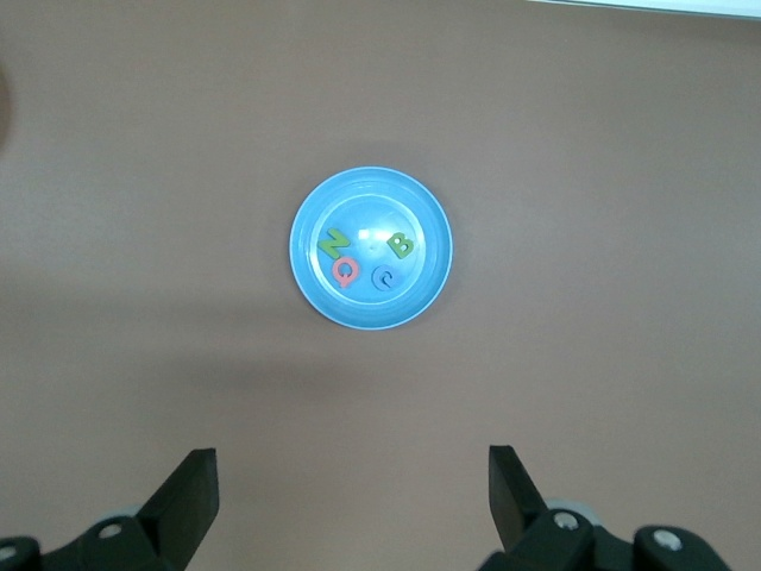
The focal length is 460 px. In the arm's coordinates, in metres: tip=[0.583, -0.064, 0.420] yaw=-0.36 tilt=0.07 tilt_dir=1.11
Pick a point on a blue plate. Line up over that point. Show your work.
Blue plate: at (370, 312)
Spot straight below the gripper: (369, 321)
Offset right in the picture ≈ 0.001 m
Offset up in the picture ≈ 0.012 m
Picture right, in the arm's axes = (cos(yaw), sin(yaw)) = (cos(-0.36), sin(-0.36)) = (0.936, -0.352)
Picture up, in the arm's axes = (-sin(yaw), cos(yaw)) = (0.352, 0.936)
Move = offset right × picture right + offset up × picture up = 0.001 × (0.936, -0.352) + 0.012 × (0.352, 0.936) = (0.005, 0.011) m
Goal = tip + move = (0.583, -0.064) + (0.005, 0.011) = (0.588, -0.053) m
Distance to move = √(0.005² + 0.011²) = 0.012 m
Lined up already (within 0.02 m)? 0.012 < 0.02, so yes
